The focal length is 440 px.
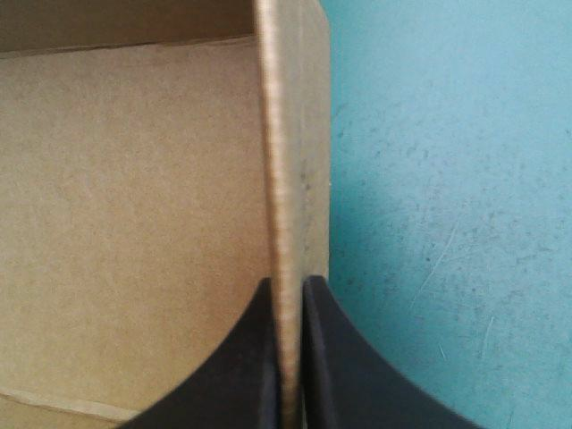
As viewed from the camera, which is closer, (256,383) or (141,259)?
(256,383)

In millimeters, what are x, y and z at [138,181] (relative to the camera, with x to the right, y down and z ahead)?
(-65, -5, 195)

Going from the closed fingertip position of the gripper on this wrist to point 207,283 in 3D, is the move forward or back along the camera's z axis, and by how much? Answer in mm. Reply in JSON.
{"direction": "forward", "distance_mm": 71}

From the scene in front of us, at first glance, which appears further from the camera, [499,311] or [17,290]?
[499,311]

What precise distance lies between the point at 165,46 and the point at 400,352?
0.222 metres

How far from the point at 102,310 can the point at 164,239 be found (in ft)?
0.157

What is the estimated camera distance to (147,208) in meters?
0.195

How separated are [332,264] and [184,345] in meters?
0.130

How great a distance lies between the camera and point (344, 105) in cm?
32.7

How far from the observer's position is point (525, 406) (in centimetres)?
25.3

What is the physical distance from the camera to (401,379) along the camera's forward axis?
0.238ft

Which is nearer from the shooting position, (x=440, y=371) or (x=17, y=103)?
(x=17, y=103)

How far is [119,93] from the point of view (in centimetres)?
19.3

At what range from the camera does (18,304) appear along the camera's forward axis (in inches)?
8.53

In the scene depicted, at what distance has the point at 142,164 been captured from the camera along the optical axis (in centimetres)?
19.3

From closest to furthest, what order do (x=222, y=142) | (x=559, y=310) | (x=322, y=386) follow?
(x=322, y=386) → (x=222, y=142) → (x=559, y=310)

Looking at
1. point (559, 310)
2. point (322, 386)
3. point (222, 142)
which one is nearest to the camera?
point (322, 386)

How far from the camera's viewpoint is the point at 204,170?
0.188 m

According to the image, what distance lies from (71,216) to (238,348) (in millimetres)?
151

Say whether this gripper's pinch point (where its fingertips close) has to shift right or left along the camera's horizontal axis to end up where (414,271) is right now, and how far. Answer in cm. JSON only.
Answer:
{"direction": "right", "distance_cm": 8.2}

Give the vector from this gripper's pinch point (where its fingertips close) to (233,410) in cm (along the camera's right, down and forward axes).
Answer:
(-0.9, -0.1, -5.9)

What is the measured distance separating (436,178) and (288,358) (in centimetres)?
23.2

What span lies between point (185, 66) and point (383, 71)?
0.183 m

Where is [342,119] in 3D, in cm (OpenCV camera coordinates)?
(4.2, -5.5, 32.5)

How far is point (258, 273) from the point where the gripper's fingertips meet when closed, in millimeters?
67

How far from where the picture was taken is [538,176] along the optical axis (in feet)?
0.916

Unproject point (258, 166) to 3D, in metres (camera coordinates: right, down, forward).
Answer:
(-0.011, -0.011, 0.183)
